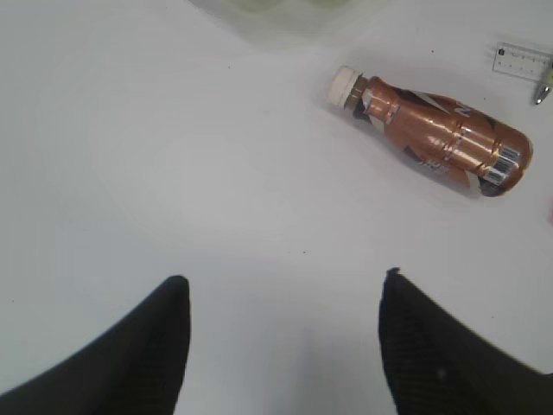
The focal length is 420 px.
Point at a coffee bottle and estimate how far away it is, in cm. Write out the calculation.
Position in the image: (441, 139)
Opposite edges: (333, 79), (523, 174)
Apparent size = √((523 − 333)² + (174 − 79)²) = 212 px
Physical size ≈ 16.4 cm
Depth = focal length × physical size ÷ apparent size = 420 × 16.4 ÷ 212 = 32.5 cm
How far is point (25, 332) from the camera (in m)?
0.36
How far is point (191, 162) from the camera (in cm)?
37.9
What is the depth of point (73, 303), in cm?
36.2
